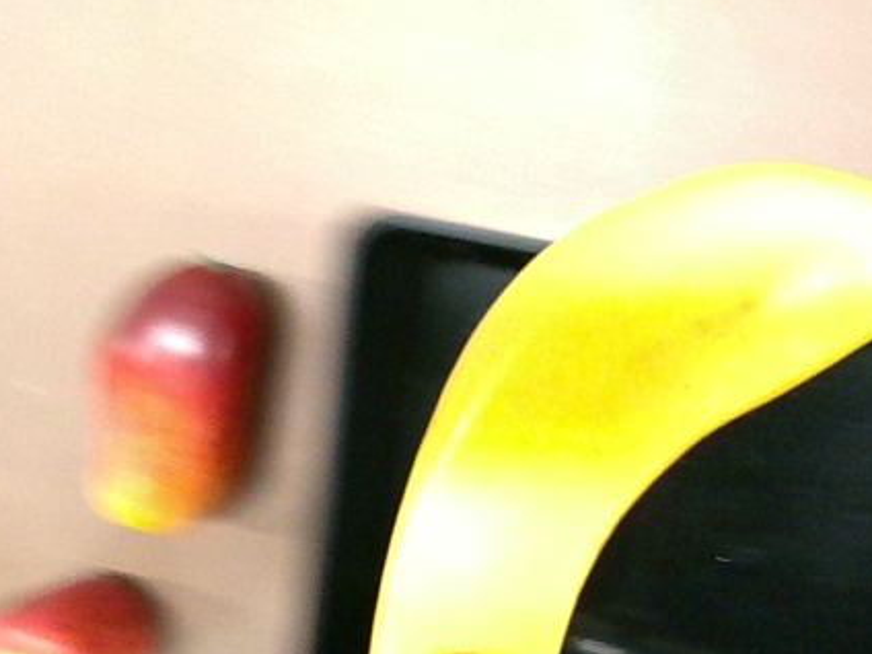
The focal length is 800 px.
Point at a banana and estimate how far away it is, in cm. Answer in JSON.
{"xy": [724, 284], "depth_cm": 10.8}
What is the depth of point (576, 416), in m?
0.113
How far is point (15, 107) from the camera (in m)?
0.328
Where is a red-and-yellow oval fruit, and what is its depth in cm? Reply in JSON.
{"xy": [182, 356], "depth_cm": 29.3}
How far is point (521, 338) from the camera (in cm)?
11.2
